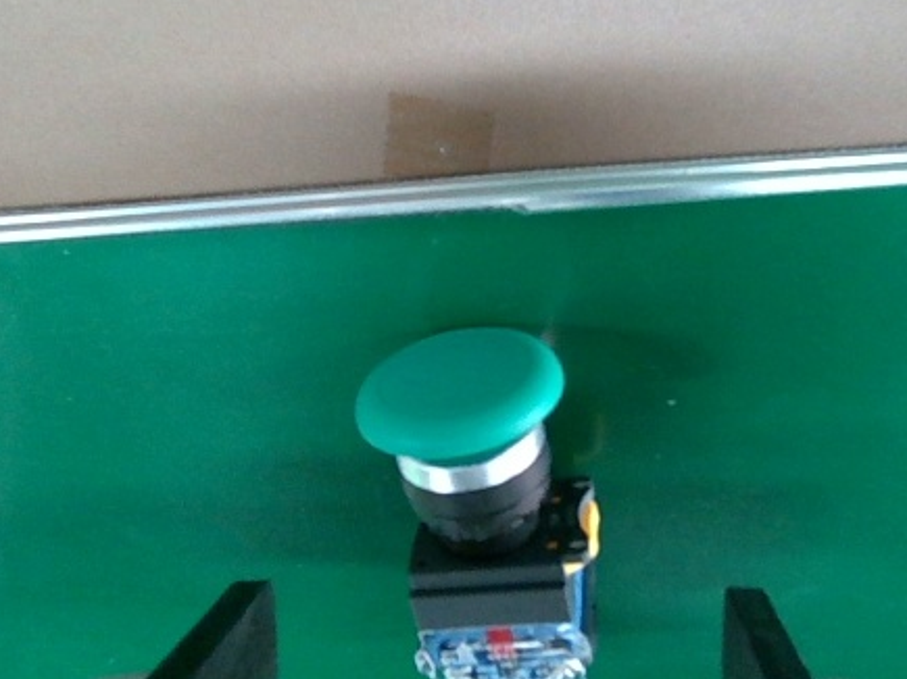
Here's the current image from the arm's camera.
From the lens, the green button at pixel (463, 392) is about 148 mm away.
A grasp on the green button at pixel (463, 392) requires a jaw opening of about 38 mm.
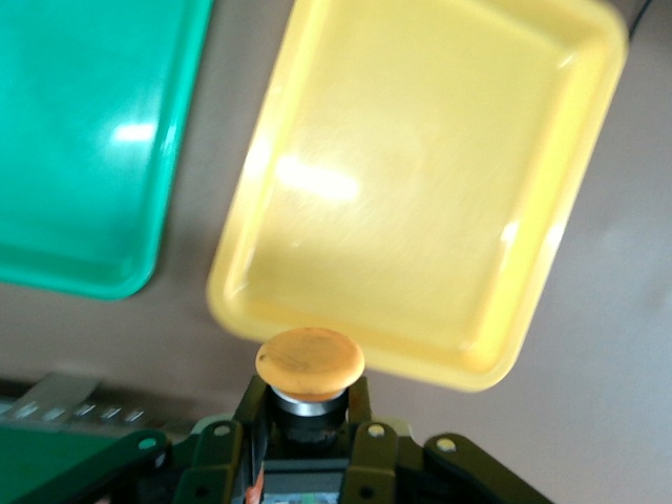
From the lens, the yellow button is about 139 mm away.
A grasp on the yellow button requires a jaw opening of about 37 mm.
